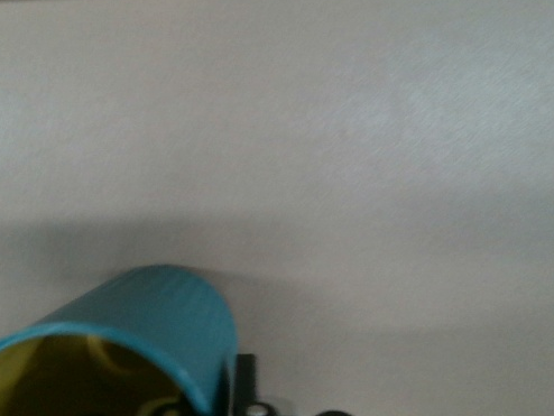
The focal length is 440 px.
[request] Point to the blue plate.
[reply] not visible
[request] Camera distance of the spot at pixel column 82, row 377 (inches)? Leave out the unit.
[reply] 7.3
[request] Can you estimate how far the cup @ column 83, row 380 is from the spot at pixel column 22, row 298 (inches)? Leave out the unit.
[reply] 2.0
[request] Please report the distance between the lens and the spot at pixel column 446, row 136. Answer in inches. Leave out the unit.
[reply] 8.0
